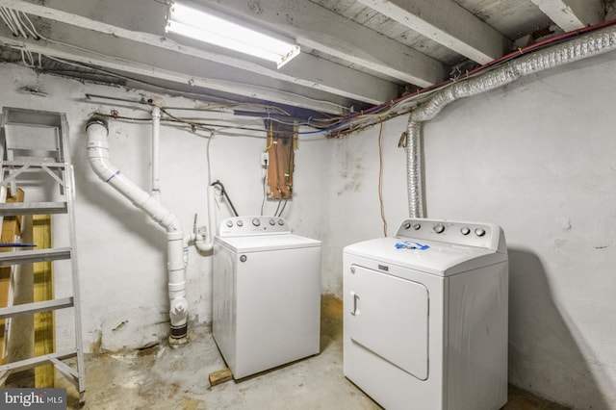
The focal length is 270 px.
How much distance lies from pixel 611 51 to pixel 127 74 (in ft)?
9.97

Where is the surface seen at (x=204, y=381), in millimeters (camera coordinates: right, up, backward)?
(-698, -1192, -1793)

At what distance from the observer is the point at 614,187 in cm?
135

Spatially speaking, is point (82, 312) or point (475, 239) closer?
point (475, 239)

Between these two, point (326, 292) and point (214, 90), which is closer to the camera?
point (214, 90)

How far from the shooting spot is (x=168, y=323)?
91.1 inches

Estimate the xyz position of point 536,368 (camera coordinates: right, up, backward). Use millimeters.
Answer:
(1396, -996, -1622)

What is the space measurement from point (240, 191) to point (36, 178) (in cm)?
145

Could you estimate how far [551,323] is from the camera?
1.56 metres

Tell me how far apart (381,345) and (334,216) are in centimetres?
173

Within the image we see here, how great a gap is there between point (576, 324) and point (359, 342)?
47.3 inches

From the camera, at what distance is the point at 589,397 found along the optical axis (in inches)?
56.7

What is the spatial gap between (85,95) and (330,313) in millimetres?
2881

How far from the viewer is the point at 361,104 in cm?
275

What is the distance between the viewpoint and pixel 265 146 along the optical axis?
108 inches

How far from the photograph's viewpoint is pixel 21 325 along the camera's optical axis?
1827 millimetres

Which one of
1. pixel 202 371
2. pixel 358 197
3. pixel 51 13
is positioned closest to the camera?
pixel 51 13

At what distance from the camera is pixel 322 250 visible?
3.20 metres

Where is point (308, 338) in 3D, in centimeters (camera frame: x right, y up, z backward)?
(0, -103, -204)

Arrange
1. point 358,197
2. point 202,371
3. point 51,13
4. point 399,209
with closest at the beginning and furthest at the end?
point 51,13 < point 202,371 < point 399,209 < point 358,197

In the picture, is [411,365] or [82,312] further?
[82,312]

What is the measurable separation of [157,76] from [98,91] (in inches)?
22.7

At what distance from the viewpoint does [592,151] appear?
4.65ft
